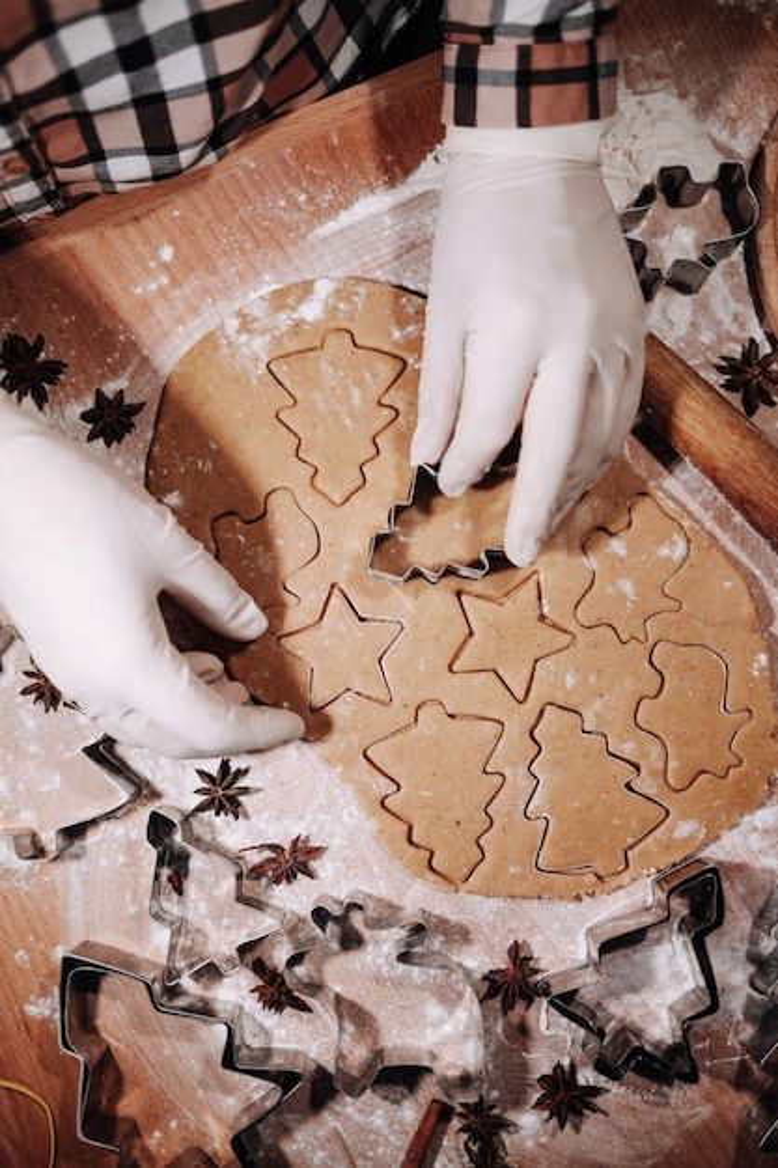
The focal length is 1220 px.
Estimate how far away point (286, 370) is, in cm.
50.8
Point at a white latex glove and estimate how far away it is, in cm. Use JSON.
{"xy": [530, 325], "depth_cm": 45.4}
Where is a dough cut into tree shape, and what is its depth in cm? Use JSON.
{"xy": [443, 771], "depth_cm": 50.6}
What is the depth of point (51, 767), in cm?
50.8
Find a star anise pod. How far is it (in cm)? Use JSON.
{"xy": [284, 861], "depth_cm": 50.3}
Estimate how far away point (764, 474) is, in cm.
47.4
